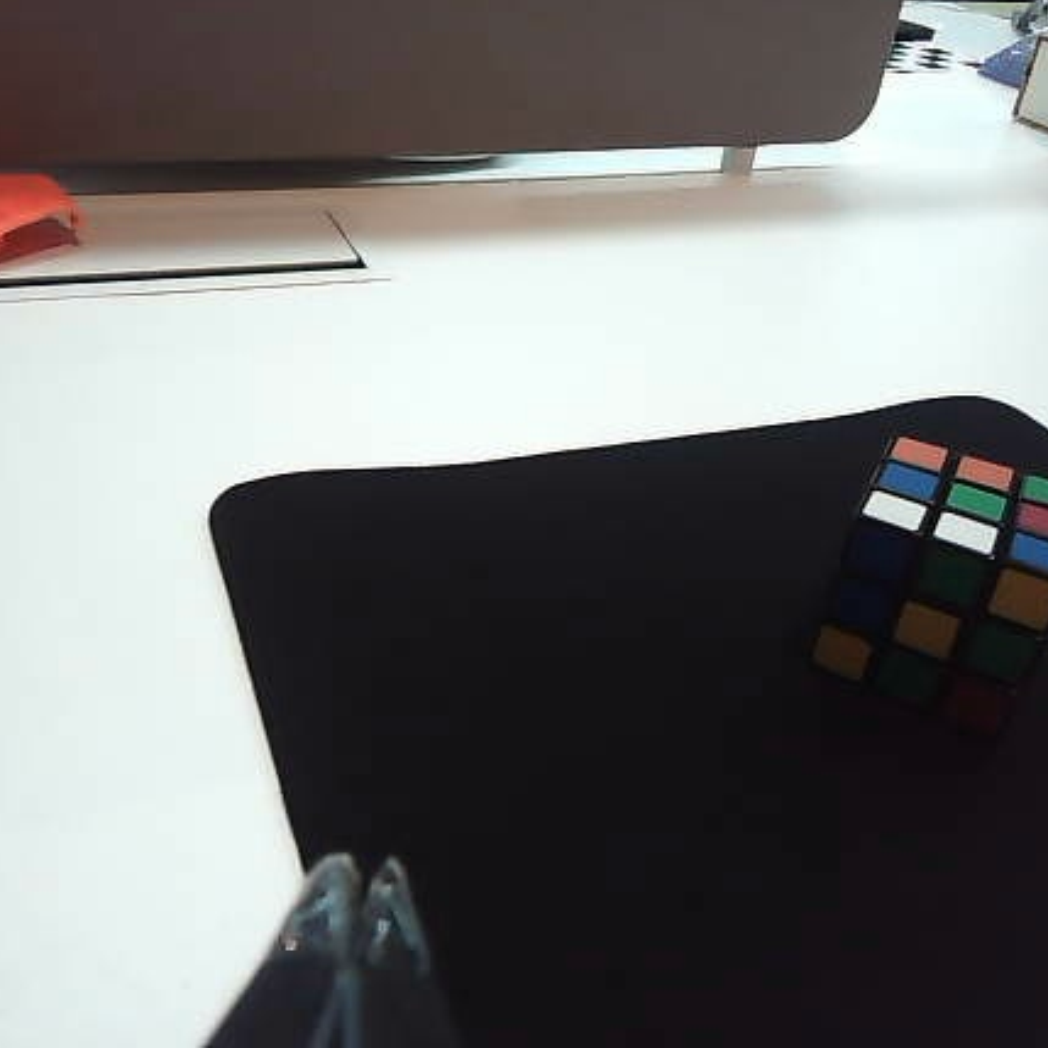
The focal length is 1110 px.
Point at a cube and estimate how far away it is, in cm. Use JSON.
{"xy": [956, 577], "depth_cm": 30.6}
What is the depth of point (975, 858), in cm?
28.5
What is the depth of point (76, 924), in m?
0.254
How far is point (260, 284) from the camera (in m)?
0.575
